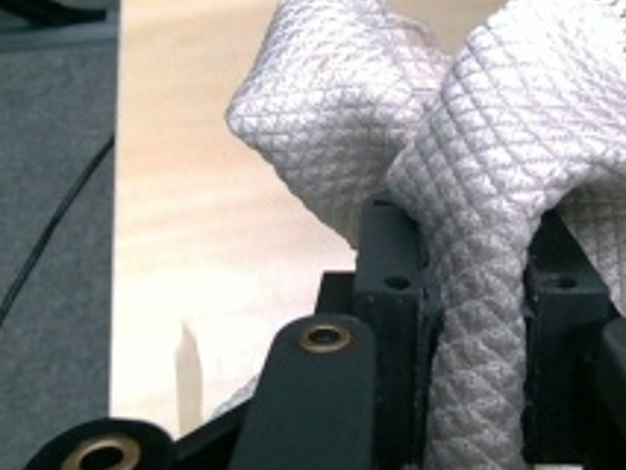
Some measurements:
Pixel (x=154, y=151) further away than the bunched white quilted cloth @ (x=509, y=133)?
yes
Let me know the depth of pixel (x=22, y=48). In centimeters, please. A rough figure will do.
128 centimeters, roughly.
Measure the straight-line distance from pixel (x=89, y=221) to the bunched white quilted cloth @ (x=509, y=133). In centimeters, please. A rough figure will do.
Best guess: 105 centimeters.
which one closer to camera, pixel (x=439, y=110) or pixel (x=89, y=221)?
Pixel (x=439, y=110) is closer.
